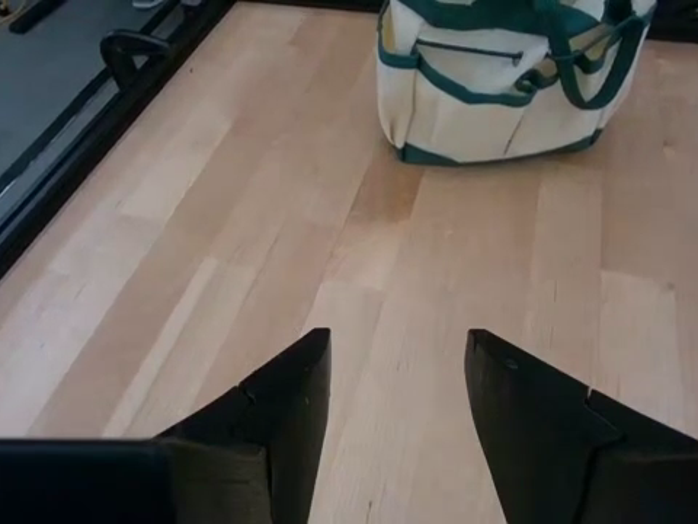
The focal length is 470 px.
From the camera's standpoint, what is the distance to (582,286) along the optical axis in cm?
32.1

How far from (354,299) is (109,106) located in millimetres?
316

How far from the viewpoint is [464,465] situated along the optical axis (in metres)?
0.261

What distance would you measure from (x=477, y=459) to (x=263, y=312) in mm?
165

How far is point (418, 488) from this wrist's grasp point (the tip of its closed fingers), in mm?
182

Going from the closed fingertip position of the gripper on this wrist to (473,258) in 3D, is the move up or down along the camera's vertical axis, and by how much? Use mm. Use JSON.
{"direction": "up", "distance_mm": 23}

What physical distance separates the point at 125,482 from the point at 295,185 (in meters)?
0.370

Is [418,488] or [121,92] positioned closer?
[418,488]

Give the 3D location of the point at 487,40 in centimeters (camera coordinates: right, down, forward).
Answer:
(9.0, -14.3, 30.3)

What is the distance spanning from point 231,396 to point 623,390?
0.282 m

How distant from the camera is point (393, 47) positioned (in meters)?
0.328

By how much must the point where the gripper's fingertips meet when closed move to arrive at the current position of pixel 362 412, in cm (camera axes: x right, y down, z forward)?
(-0.3, 7.0, 17.3)

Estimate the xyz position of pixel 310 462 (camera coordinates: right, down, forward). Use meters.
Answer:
(-0.007, 0.035, 0.081)

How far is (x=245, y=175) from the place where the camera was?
0.407 metres

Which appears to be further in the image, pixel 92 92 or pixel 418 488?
pixel 92 92

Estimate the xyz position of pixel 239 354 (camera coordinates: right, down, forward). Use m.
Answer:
(-0.072, 0.061, 0.310)

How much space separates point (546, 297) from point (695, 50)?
35.0 centimetres

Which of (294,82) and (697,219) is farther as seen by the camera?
(294,82)

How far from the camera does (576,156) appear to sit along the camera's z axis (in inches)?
15.44

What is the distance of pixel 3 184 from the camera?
67.64 inches

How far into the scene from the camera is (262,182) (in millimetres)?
400

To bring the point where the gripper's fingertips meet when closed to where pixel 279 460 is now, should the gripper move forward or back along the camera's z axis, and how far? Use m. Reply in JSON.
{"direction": "back", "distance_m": 0.048}

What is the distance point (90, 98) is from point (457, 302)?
2149 mm

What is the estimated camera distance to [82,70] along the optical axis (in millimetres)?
2111

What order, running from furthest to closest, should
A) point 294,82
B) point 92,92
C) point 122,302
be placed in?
point 92,92, point 294,82, point 122,302

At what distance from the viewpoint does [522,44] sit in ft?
0.974

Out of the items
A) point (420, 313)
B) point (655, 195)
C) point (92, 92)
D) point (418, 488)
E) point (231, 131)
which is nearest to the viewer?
point (418, 488)
